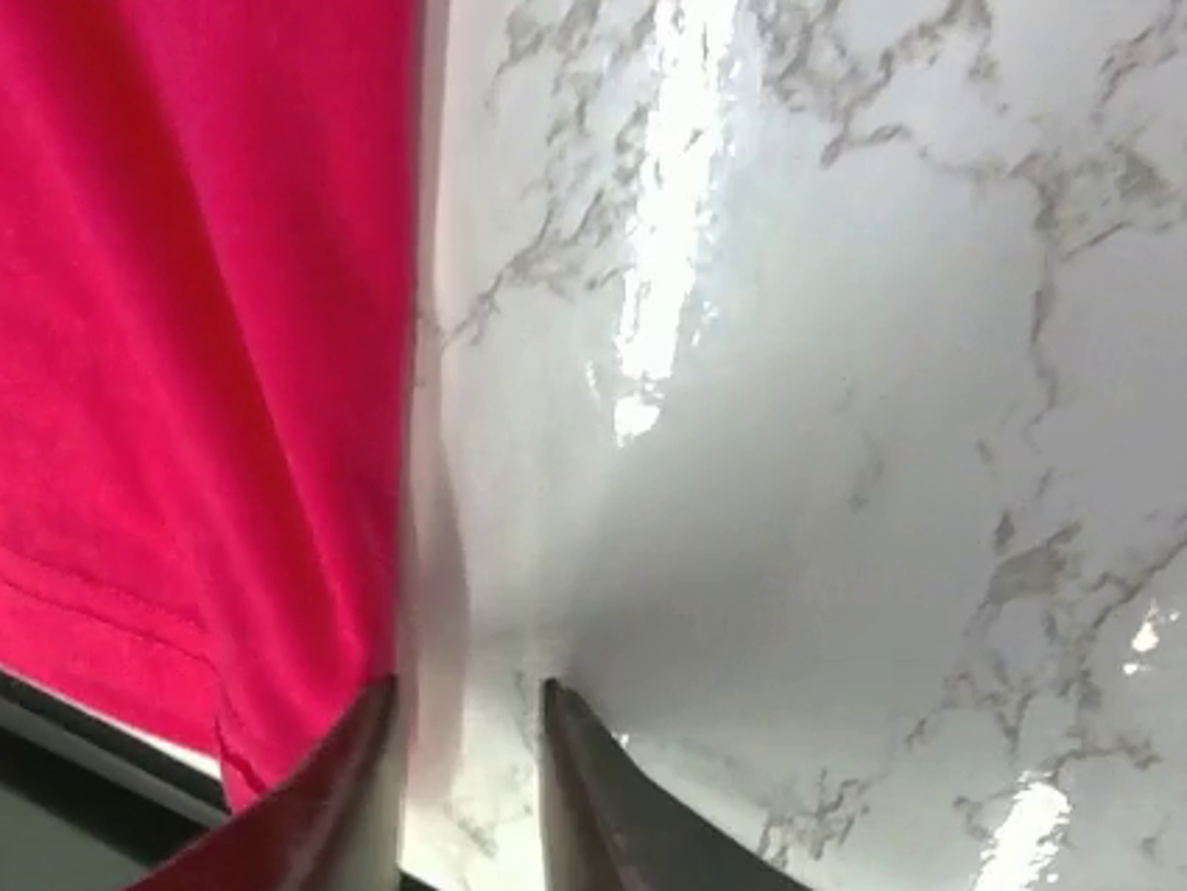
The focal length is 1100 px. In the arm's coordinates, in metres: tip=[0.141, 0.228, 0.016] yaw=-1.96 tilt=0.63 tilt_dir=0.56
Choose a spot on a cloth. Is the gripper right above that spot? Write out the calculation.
Cloth: pixel (15, 194)
Where the gripper would land: (501, 679)
Error right in the picture ≈ -0.075 m
Error up in the picture ≈ 0.062 m
Picture right, in the arm's axes = (cos(yaw), sin(yaw)) = (cos(-1.96), sin(-1.96)) = (-0.379, -0.925)
Picture up, in the arm's axes = (-sin(yaw), cos(yaw)) = (0.925, -0.379)
Move = error right · picture right + error up · picture up = -0.075 · (-0.379, -0.925) + 0.062 · (0.925, -0.379) = (0.086, 0.046) m
New position = tip + move = (0.141, 0.228) + (0.086, 0.046) = (0.227, 0.274) m
Length of the move = √(0.086² + 0.046²) = 0.098 m
Lined up (within 0.02 m)? 0.098 ≥ 0.02, so no
